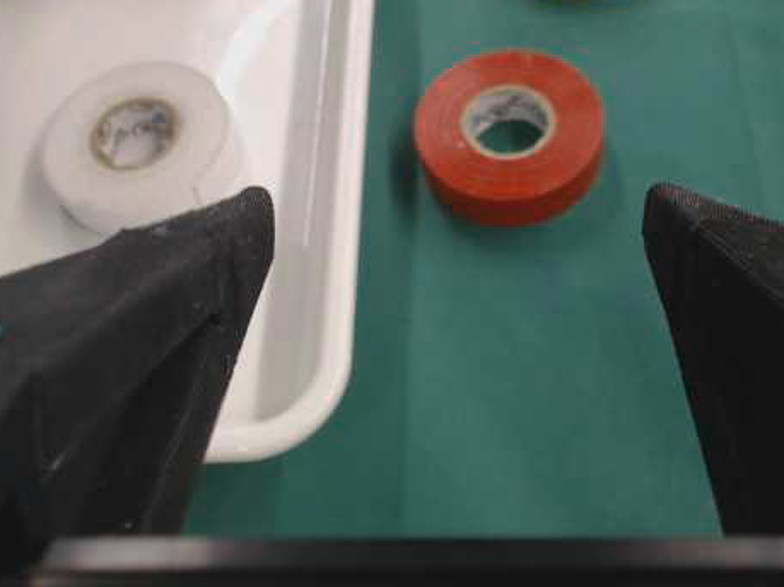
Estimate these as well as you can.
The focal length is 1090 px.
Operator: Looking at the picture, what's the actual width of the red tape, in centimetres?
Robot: 7.3 cm.
